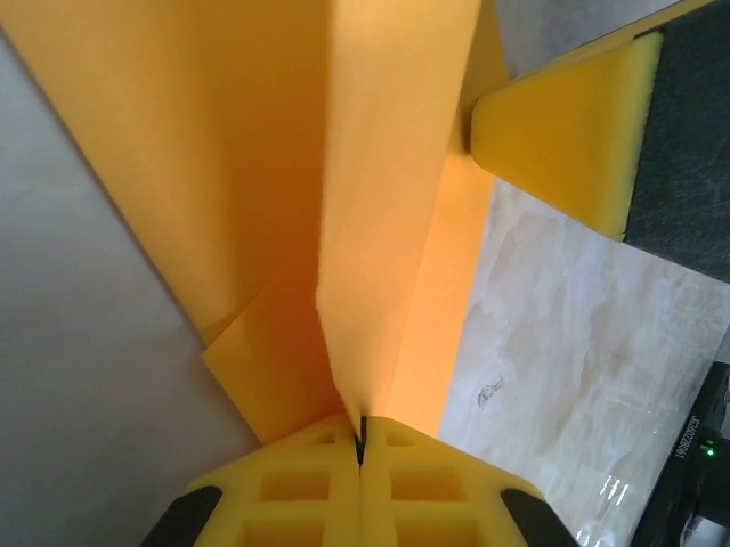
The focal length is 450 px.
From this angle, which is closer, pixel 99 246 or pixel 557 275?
pixel 99 246

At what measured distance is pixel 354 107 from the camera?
8.4 centimetres

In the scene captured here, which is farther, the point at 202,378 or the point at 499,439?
the point at 499,439

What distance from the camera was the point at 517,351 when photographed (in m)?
0.14

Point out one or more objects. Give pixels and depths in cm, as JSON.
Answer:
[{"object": "paper plane", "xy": [376, 205], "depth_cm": 9.2}]

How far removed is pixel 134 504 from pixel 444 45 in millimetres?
106

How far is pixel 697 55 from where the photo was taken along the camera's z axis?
0.07 meters

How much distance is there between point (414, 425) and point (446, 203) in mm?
56

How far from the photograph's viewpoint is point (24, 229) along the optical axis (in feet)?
0.18

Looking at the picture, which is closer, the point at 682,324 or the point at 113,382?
the point at 113,382

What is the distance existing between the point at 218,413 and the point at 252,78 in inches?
2.19

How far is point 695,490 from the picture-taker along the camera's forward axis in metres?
0.32

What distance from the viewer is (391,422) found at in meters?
0.09

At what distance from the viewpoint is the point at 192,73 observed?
6.4cm

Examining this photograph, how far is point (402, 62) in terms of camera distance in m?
0.09

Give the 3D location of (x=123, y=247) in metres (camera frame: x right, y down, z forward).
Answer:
(-0.033, -0.004, 0.063)

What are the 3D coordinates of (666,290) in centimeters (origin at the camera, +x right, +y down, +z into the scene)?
(17.4, 0.7, 25.0)

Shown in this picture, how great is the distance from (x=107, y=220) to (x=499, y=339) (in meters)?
0.11
